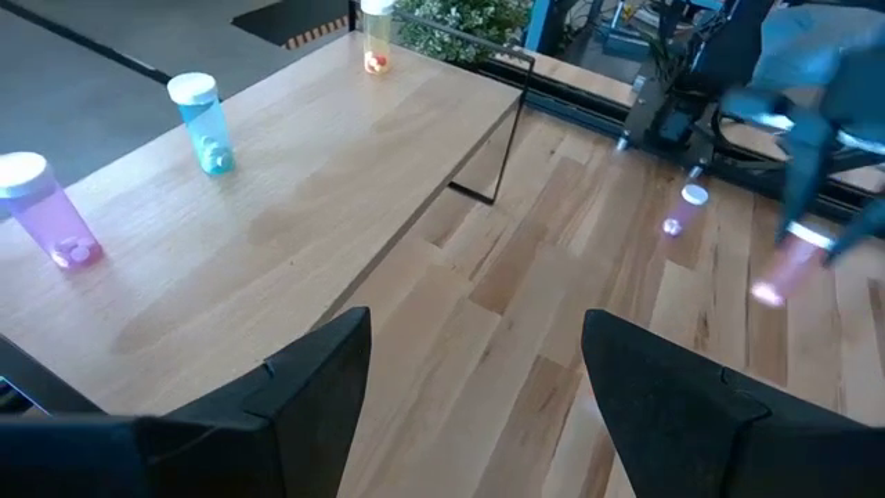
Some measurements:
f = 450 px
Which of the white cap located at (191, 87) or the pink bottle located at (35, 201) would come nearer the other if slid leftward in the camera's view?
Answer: the white cap
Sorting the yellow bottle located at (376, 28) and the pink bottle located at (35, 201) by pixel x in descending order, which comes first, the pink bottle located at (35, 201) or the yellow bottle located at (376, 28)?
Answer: the yellow bottle
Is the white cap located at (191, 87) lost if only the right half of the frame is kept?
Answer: yes
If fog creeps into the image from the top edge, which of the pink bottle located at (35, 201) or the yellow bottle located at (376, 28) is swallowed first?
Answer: the yellow bottle
